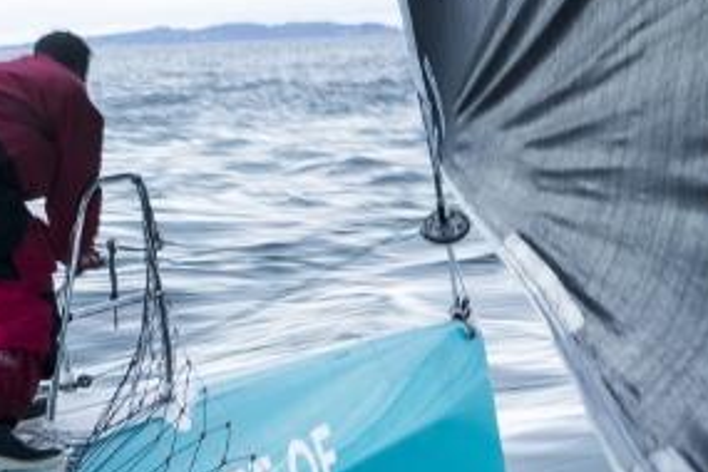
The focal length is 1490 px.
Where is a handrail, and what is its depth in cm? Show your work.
Position in the image: (115, 299)
Edge pixels: (53, 421), (137, 175)
Size in pixels = sqrt((137 - 53)**2 + (421 - 175)**2) = 260 px
True size ~ 74.7 cm
Depth = focal length * true size / size in pixels = 1490 * 74.7 / 260 = 428.1 cm
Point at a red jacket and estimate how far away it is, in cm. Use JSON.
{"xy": [28, 130], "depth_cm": 430.0}
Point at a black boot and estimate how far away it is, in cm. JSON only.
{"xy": [3, 450], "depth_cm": 449.2}
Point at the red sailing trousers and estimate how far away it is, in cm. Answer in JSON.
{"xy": [3, 329], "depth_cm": 441.8}
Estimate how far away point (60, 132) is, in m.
4.427
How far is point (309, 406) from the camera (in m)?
4.621
